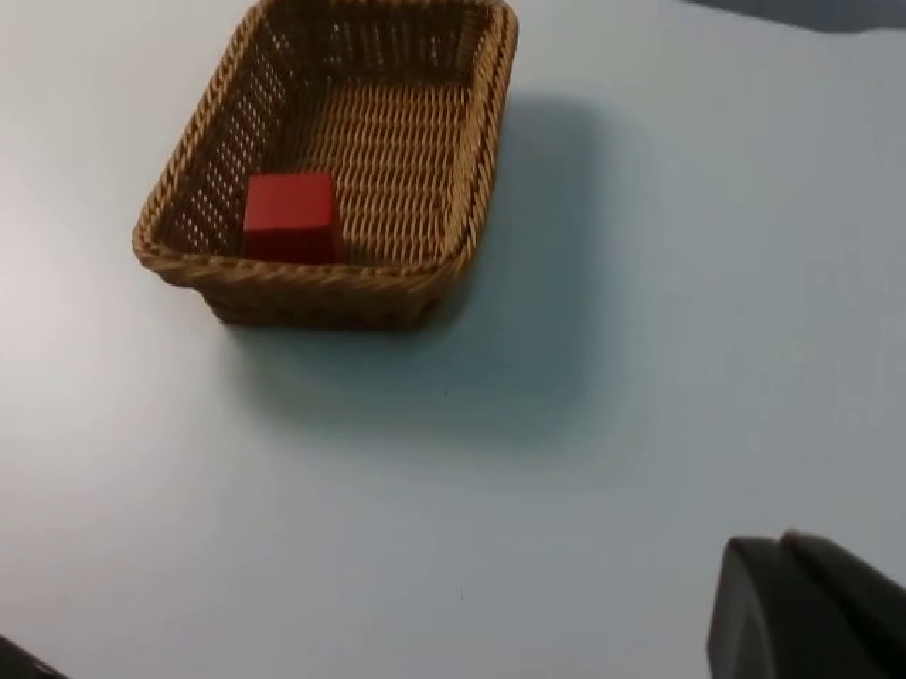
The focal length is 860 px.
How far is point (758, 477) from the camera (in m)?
0.44
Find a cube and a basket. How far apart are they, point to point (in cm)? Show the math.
Cube: pixel (290, 208), depth ≈ 50.5 cm
Basket: pixel (373, 92), depth ≈ 66.2 cm
Offset across the image ≈ 12.2 cm
Depth offset = 66.2 - 50.5 = 15.7 cm
Distance = √(offset across the image² + depth offset²) = √(12.2² + 15.7²) = 19.9 cm
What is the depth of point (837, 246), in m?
0.55
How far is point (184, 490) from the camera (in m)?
0.46
